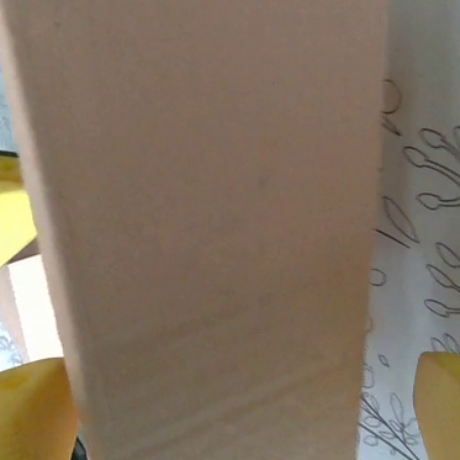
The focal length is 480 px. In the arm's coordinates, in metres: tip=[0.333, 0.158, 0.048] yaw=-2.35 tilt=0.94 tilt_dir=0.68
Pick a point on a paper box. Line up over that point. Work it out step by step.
Paper box: pixel (193, 72)
Going straight down, the gripper lands at: (247, 377)
Error right in the picture ≈ 0.009 m (measured in the arm's xy plane; from this camera angle, the point appears left of the landing spot)
Error up in the picture ≈ 0.059 m
Picture right, in the arm's axes = (cos(yaw), sin(yaw)) = (cos(-2.35), sin(-2.35)) = (-0.703, -0.711)
Picture up, in the arm's axes = (-sin(yaw), cos(yaw)) = (0.711, -0.703)
Move = error right × picture right + error up × picture up = 0.009 × (-0.703, -0.711) + 0.059 × (0.711, -0.703) = (0.036, -0.048) m
Goal = tip + move = (0.333, 0.158) + (0.036, -0.048) = (0.369, 0.110) m
Length of the move = √(0.036² + (-0.048)²) = 0.060 m
Lined up before the move (within 0.02 m)? 0.060 ≥ 0.02, so no
